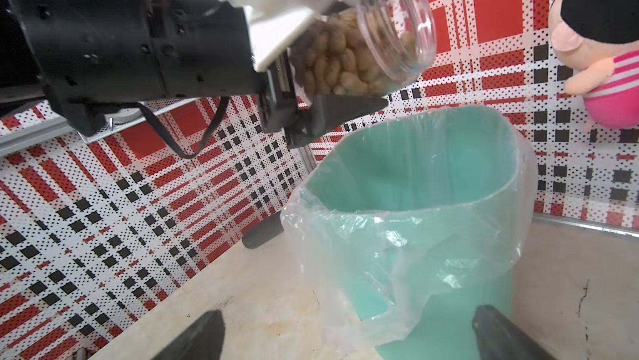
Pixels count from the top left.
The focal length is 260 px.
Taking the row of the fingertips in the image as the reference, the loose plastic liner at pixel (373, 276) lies above it.
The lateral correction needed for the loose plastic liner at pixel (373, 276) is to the right.
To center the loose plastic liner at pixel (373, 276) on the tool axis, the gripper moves 2 cm to the right and 8 cm down.
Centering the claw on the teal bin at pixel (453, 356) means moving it 11 cm to the right and 19 cm down.
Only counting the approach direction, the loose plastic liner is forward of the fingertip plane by 10 cm.
